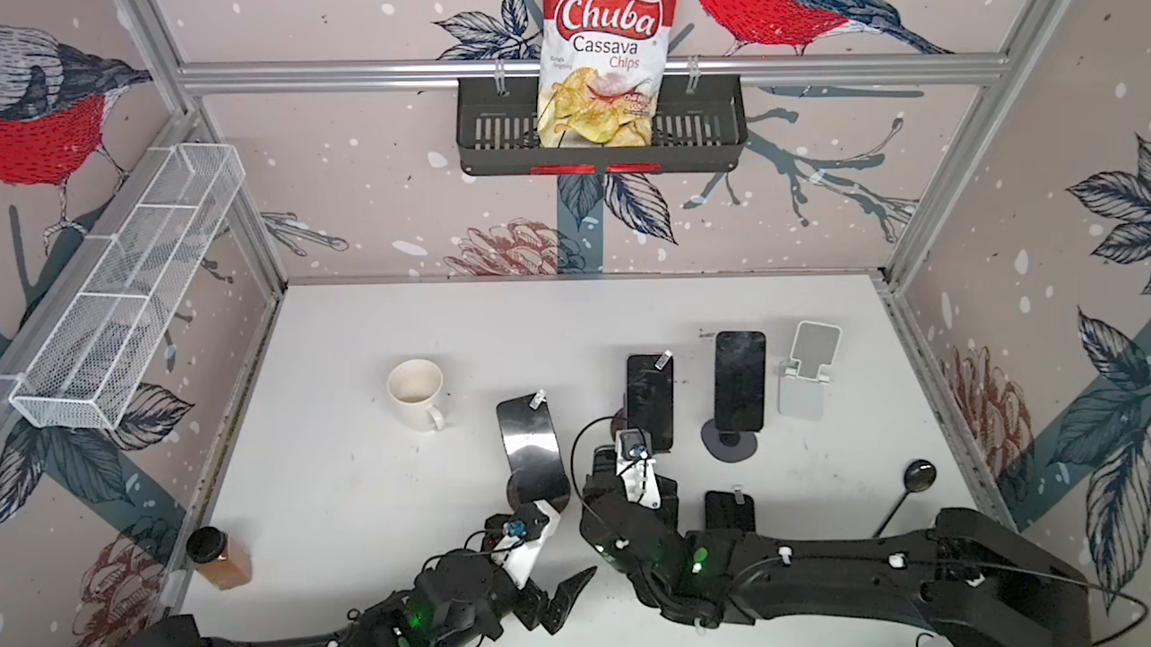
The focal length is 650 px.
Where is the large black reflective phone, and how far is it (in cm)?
(527, 429), 87.6 cm
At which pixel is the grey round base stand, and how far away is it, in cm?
(731, 445), 100.1 cm
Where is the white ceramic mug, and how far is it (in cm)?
(415, 384), 100.2 cm
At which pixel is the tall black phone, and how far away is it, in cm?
(739, 392), 94.3 cm
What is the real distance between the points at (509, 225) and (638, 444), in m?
0.599
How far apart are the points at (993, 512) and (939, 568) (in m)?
0.655
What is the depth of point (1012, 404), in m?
0.967
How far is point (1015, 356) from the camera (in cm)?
97.4
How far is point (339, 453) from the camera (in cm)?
100.4
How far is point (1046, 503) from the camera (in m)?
0.904
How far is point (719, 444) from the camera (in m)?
1.004
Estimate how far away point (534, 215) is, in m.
1.183
